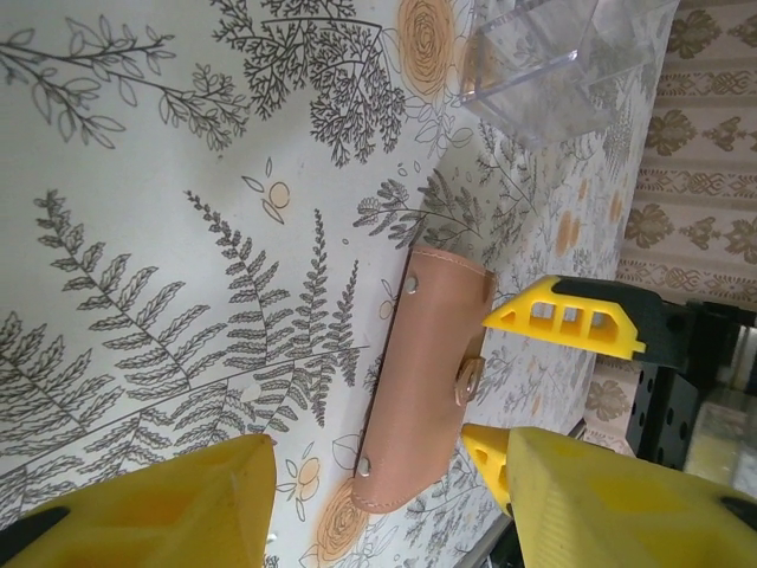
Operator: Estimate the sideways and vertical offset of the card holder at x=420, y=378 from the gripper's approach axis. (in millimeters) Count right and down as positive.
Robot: (+13, +39)
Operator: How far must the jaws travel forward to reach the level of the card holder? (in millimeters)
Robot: 76
